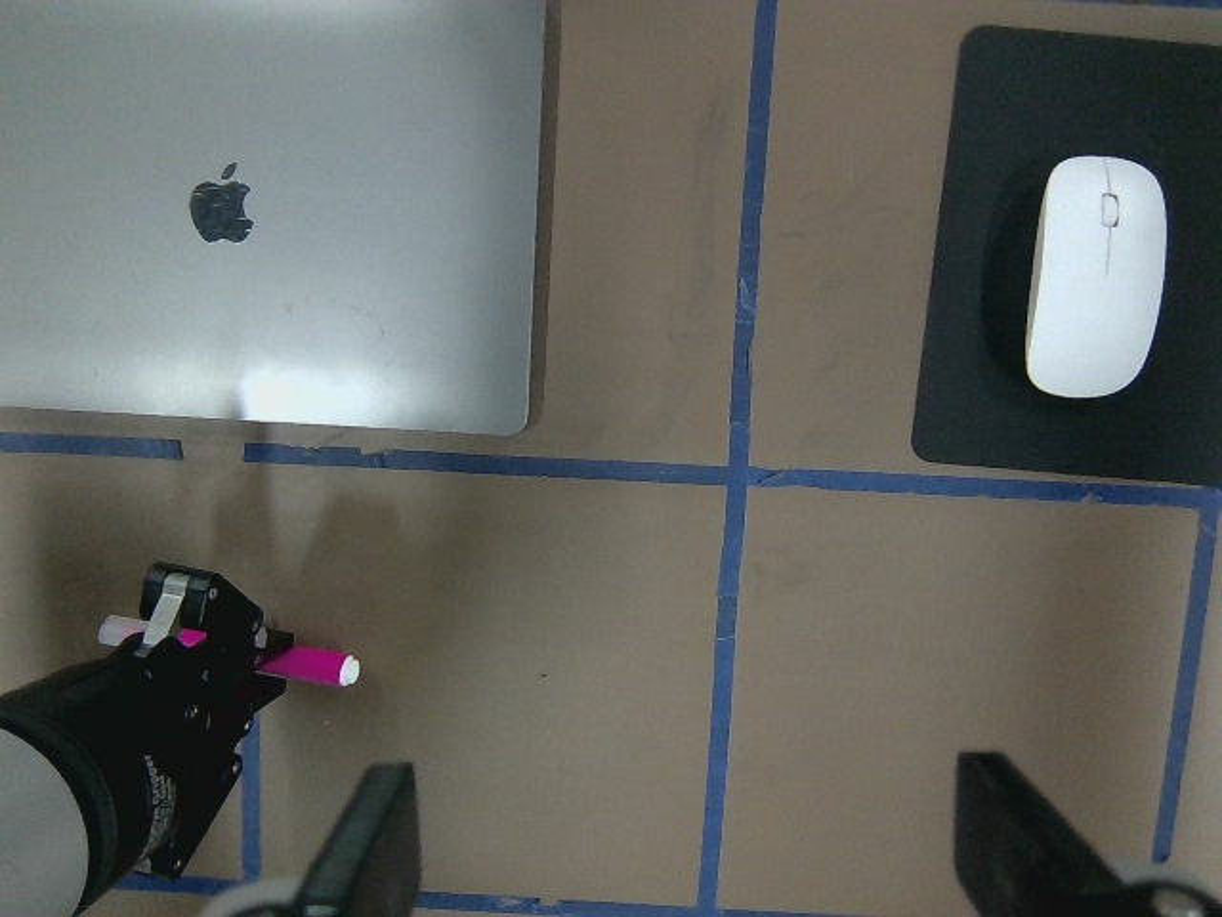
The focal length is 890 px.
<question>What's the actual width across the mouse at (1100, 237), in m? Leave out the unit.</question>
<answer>0.059</answer>
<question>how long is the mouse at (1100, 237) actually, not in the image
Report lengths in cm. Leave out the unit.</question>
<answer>11.1</answer>
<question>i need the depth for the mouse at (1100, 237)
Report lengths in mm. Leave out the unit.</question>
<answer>404</answer>
